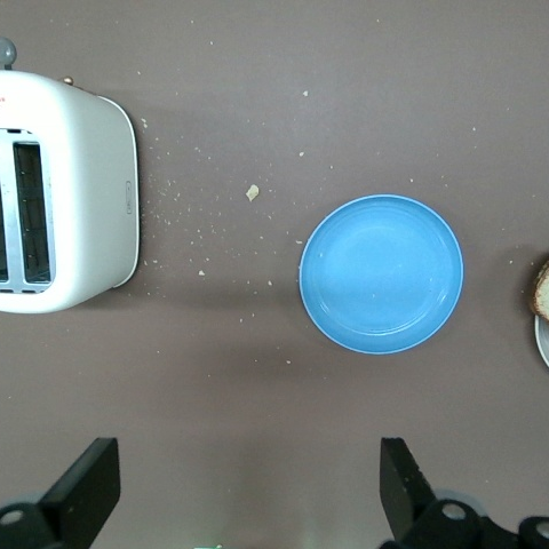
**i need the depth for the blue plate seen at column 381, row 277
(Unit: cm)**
56.2 centimetres.

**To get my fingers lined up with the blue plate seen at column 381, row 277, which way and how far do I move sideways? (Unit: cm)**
Right by 13.9 centimetres.

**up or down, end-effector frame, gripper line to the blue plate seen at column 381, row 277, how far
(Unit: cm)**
Up by 3.0 centimetres.

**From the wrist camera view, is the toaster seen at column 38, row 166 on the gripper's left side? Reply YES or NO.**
YES.

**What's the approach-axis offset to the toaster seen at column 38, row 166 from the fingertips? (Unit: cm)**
27.2 centimetres.

